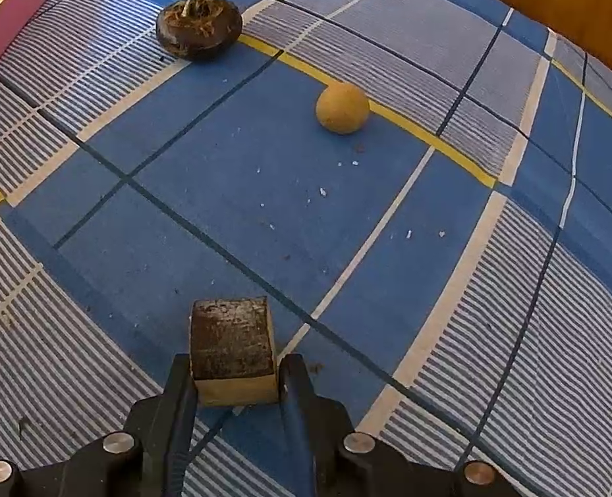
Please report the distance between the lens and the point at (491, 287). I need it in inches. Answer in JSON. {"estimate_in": 6.2}
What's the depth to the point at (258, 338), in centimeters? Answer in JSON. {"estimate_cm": 10.9}
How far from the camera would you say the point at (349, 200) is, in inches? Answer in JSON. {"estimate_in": 6.6}
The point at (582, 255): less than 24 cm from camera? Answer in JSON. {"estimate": true}
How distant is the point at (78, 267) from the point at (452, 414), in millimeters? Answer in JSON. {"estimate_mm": 152}
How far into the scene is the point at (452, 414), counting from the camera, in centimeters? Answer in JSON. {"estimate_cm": 13.4}
